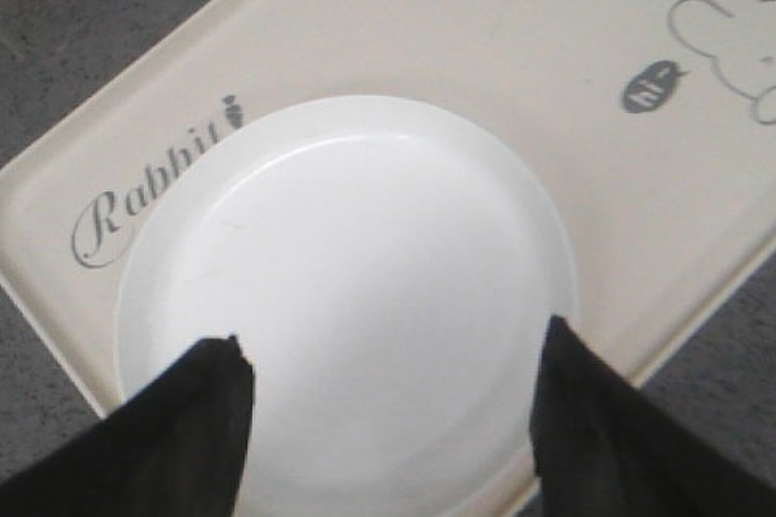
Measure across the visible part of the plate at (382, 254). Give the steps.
Real size ≈ 17.7 cm
Edge pixels: (214, 147), (491, 481)
Size in pixels = sqrt((491 - 214)^2 + (481 - 147)^2) = 434 px
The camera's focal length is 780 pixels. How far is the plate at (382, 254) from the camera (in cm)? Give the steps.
Distance from the camera = focal length * real size / size in pixels = 780 * 17.7 / 434 = 31.8 cm
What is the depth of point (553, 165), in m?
0.339
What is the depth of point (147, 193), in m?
0.357
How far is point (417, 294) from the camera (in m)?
0.320
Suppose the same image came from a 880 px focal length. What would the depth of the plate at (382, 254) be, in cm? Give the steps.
Distance from the camera = focal length * real size / size in pixels = 880 * 17.7 / 434 = 35.9 cm
